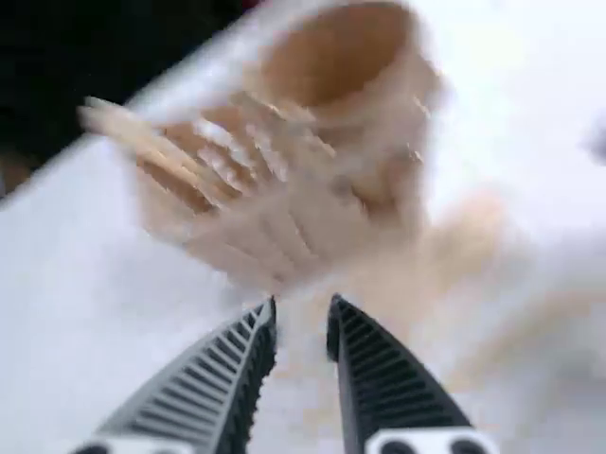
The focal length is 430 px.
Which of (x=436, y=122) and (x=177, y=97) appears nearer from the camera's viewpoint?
(x=436, y=122)

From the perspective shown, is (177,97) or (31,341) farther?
(177,97)

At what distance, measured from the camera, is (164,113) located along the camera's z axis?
450 millimetres

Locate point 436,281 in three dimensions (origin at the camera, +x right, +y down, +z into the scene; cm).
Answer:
(9.3, 3.8, 30.2)

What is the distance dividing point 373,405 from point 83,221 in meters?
0.405

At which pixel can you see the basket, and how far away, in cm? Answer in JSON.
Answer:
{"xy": [275, 236], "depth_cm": 24.2}

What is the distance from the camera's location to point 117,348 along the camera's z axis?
0.352 meters

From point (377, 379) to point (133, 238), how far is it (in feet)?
1.138

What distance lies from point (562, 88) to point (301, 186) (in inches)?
10.30

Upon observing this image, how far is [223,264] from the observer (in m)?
0.253

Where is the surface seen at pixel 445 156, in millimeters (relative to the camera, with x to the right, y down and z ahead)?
(113, -57, 342)

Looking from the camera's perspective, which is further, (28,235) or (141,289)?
(28,235)

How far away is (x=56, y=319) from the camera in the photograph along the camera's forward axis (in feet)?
1.248

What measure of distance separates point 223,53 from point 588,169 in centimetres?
35.9

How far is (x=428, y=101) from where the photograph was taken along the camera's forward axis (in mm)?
190

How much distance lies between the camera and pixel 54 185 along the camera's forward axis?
44.9cm

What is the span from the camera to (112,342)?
35.6 centimetres

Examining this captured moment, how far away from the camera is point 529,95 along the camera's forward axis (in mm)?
345
